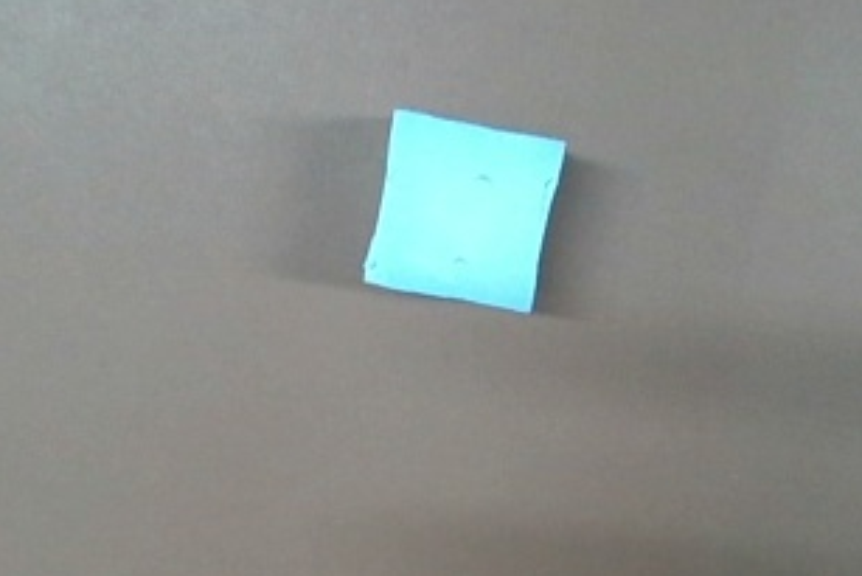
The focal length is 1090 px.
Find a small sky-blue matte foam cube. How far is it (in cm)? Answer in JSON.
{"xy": [467, 189], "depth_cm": 37.5}
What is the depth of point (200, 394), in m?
0.454
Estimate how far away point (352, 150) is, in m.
0.427
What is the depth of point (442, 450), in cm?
45.6
